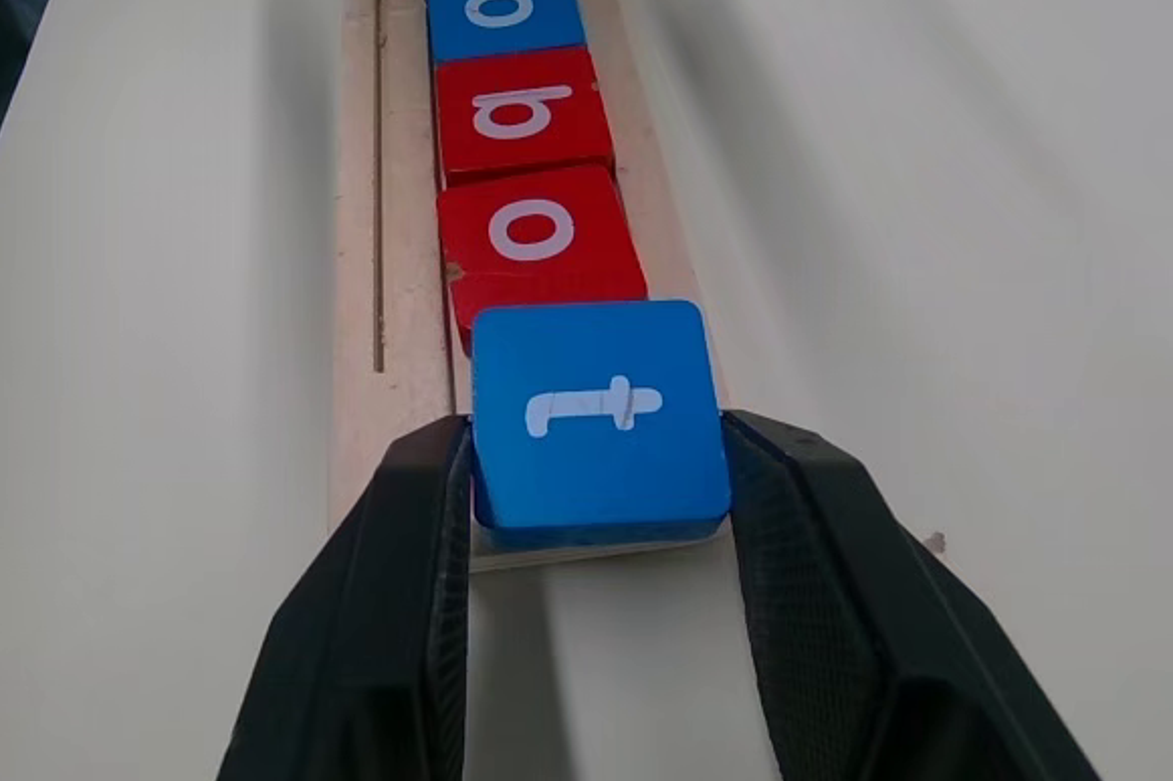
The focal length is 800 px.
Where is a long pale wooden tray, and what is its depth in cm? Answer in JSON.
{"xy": [398, 360], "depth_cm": 12.9}
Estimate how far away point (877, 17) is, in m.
0.183
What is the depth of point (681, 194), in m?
0.157
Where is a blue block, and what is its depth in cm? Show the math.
Pixel: (610, 461)
Endpoints: (475, 429), (717, 417)
Span in pixels = sqrt((717 - 475)^2 + (429 - 417)^2) = 242 px
Real span ≈ 2.9 cm
Depth = focal length * real span / span in pixels = 800 * 2.9 / 242 = 9.6 cm
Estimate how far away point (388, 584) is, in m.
0.065
